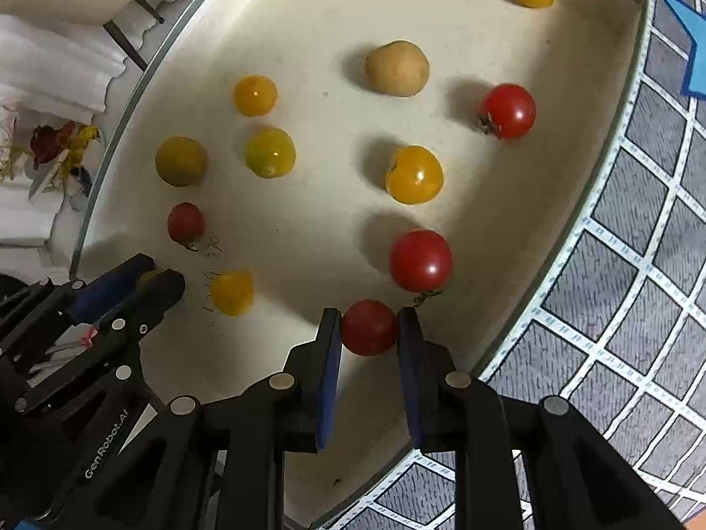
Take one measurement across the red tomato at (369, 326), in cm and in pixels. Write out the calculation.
Real size ≈ 2.1 cm
Edge pixels: (369, 299), (369, 356)
Apparent size = 356 - 299 = 57 px
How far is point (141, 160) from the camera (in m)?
0.163
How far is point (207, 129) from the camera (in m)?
0.155
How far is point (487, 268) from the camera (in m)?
0.120
